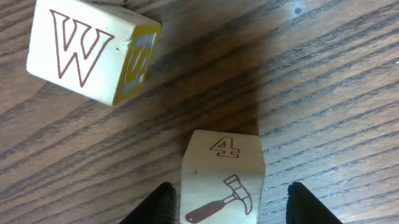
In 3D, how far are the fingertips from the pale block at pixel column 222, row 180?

Approximately 9mm.

